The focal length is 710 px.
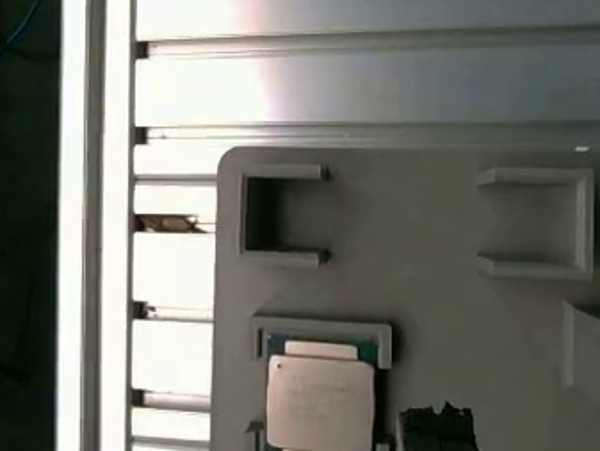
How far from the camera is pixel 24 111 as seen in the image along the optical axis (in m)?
1.169

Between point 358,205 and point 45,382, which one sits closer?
point 358,205

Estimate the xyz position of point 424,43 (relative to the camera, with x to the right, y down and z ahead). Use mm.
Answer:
(50, -74, 292)

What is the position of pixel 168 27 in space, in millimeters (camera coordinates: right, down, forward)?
(-59, -89, 309)

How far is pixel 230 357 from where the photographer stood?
30.6 centimetres

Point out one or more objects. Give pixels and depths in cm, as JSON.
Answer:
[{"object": "cpu", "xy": [323, 405], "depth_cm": 29.4}]

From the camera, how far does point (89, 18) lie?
0.303 m

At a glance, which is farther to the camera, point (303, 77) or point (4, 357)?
point (4, 357)

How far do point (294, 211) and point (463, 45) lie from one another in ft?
0.313

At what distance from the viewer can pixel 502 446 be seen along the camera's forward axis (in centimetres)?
29.0

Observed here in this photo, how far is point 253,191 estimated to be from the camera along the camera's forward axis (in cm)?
28.8

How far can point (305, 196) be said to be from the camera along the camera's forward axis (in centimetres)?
30.1

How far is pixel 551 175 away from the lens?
9.98 inches

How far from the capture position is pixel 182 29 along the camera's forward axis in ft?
1.012

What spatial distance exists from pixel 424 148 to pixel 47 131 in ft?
3.290

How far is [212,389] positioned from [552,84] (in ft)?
0.608

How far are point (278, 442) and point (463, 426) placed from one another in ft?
0.535
